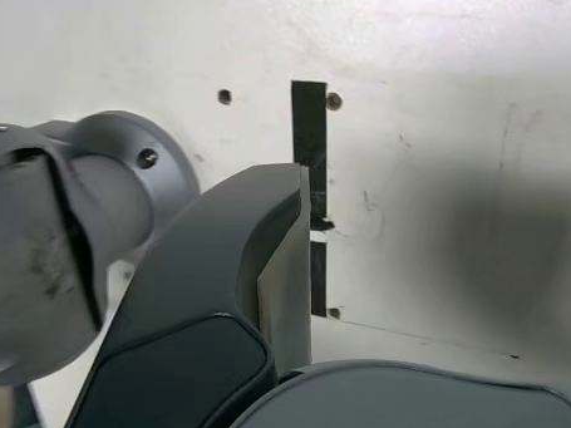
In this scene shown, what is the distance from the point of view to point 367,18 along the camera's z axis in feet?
0.77

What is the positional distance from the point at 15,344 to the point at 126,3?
189mm

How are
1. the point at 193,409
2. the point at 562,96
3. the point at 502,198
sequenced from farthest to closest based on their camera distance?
1. the point at 502,198
2. the point at 562,96
3. the point at 193,409

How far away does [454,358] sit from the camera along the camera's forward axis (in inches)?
11.70

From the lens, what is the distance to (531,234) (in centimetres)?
25.2

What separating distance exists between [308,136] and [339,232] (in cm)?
6.0

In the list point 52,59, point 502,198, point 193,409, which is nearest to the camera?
point 193,409

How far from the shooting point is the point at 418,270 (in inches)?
11.08

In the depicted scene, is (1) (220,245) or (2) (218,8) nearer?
(1) (220,245)

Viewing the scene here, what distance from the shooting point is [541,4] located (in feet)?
0.69

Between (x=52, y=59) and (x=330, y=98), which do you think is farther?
(x=52, y=59)

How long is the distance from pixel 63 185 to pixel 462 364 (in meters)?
0.25

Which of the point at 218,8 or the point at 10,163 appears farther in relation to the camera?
the point at 218,8

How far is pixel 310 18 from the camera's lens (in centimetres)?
24.4

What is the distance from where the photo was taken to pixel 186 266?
8.6 centimetres

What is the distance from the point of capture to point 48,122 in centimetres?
32.2

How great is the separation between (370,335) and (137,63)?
0.22 metres

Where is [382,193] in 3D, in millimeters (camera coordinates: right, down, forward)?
(53, -11, 270)

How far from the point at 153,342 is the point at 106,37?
0.26 m

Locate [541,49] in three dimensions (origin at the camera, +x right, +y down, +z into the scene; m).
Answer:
(0.114, -0.073, 0.217)

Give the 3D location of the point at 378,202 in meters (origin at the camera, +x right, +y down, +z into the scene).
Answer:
(0.052, -0.006, 0.273)

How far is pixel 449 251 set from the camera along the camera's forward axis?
27.1 centimetres

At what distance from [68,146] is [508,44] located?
0.25m
